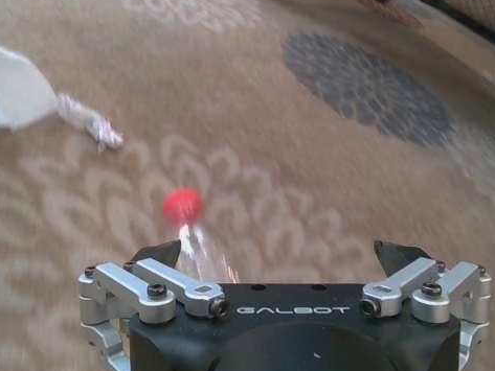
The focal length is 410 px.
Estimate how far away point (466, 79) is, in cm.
105.9
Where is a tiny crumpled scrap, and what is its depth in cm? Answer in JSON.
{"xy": [91, 120], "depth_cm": 40.8}
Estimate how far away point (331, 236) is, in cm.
42.5
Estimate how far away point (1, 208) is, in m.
0.314
